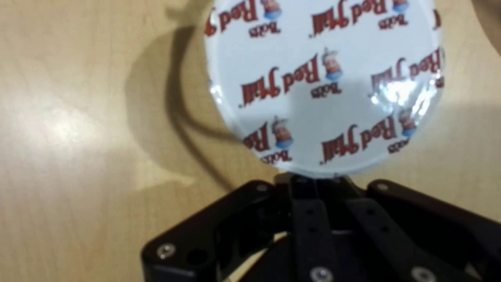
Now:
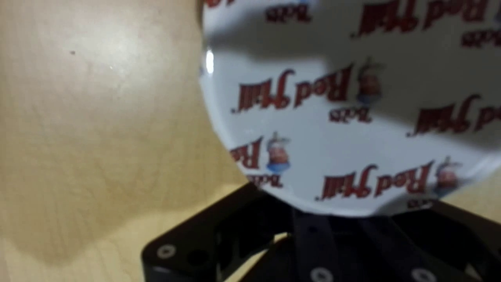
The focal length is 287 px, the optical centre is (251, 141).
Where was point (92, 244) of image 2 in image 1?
[20, 69]
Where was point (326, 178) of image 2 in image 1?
moved
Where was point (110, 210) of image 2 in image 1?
[39, 22]
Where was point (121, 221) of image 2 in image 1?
[53, 33]
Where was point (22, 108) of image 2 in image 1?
out of view
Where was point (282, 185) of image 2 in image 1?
moved
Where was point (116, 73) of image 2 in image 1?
out of view
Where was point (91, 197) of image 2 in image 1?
[16, 10]
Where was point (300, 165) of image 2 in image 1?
moved
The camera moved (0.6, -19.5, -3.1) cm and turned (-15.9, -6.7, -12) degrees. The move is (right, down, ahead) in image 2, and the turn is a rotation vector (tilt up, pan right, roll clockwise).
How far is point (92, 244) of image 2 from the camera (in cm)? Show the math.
In image 1: (20, 69)
Lens distortion: small
With the camera's turn undone = (20, 69) rotated by (15.9, 6.7, 12) degrees = (73, -62)
Disparity in y = -62 - 244 = -306 px
Pixels from centre = -62 - 141 = -203 px
Depth = (focal length × move down - pixels from centre × move ahead) / disparity = (287 × (-19.5) - (-203) × (-3.1)) / (-306) = (-5596.5 - 629.3) / (-306) = -6225.8 / (-306) = 20.3 cm
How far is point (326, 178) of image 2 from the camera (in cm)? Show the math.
In image 1: it moved, so can't triangulate
Depth by eye ≈ 8.0 cm
